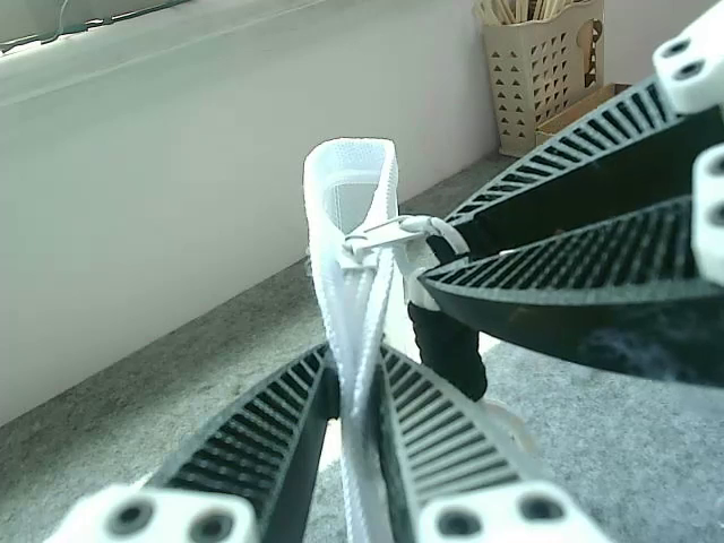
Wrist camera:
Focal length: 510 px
Can you estimate how far pixel column 398, row 458 is from the white wall seen at column 170, row 170? Use m. Tell me briefly.
approx 0.433 m

The beige patterned holder seen at column 544, row 80 or the pouch seen at column 351, row 191: which one is nearer the camera? Tell me briefly.
the pouch

Please estimate how far pixel column 475, row 45 lies from the beige patterned holder seen at column 544, row 80. Use m. Tell me briefly.
roughly 0.096 m

Please estimate how far pixel column 500, row 329 lies from the pouch seen at column 351, row 191. Use m. Tell me briefly.
0.096 m or so.

